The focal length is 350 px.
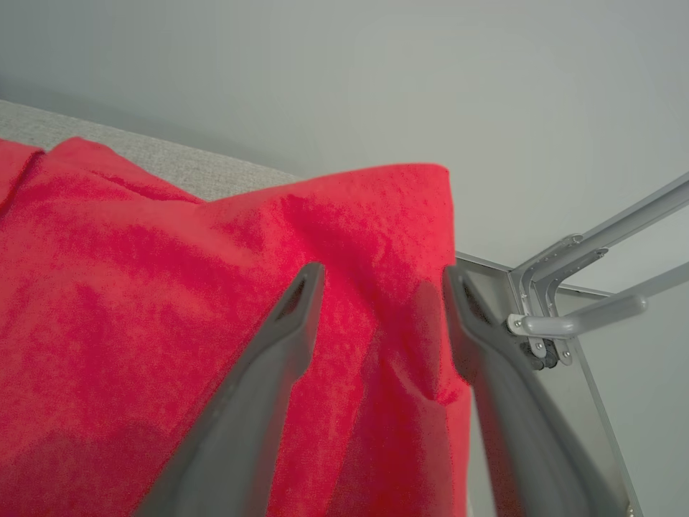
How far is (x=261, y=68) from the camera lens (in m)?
0.407

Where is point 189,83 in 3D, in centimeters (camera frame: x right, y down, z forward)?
(-17.9, -20.4, 42.3)

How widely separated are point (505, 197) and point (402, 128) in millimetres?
242

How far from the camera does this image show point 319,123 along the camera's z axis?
0.472 m

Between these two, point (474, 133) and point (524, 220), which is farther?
point (524, 220)

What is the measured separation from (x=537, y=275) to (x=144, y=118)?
2.464 feet

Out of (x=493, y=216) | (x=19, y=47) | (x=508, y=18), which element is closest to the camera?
(x=508, y=18)

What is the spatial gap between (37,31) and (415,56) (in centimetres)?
39.1

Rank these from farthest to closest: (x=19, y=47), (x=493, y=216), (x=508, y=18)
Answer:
(x=493, y=216) → (x=19, y=47) → (x=508, y=18)

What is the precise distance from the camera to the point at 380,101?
44.2 cm

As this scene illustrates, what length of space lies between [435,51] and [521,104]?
0.140 metres

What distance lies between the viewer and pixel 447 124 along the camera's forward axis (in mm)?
465

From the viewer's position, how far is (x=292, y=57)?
0.396 m

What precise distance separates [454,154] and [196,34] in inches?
13.90

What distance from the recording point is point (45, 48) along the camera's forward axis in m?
0.382

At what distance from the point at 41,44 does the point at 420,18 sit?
0.395 m

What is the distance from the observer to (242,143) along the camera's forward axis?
1.638 ft

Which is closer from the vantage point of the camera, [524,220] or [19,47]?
[19,47]

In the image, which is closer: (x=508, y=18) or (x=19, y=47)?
(x=508, y=18)

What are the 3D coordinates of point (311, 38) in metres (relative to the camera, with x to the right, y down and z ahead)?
(-0.036, -0.238, 0.378)

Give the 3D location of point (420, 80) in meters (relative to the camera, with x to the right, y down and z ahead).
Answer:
(0.093, -0.218, 0.415)

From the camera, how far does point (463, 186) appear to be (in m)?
0.560

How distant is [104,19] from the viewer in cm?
36.0
